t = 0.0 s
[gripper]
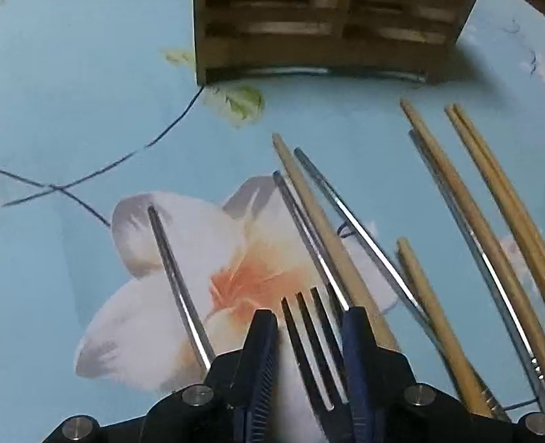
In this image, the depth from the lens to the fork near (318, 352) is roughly 12.7 cm.
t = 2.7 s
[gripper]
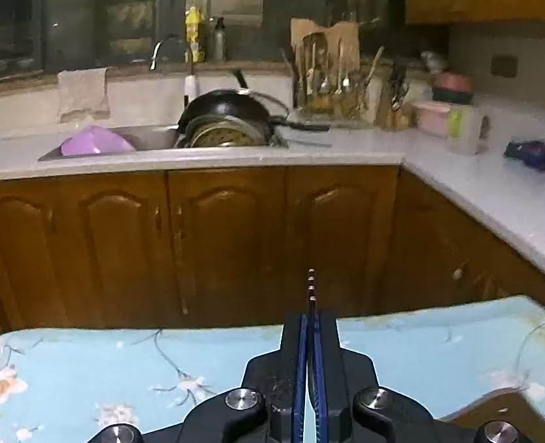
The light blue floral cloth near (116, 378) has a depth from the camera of 42.0 cm.
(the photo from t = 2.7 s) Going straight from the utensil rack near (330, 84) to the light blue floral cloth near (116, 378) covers 129.4 cm.
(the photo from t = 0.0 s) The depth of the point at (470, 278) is 14.7 cm.
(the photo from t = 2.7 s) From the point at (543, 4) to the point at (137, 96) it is 148.2 cm.
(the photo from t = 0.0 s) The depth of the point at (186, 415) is 7.6 cm.
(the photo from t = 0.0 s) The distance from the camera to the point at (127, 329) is 12.3 cm.
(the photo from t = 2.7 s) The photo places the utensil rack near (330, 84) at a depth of 143.7 cm.
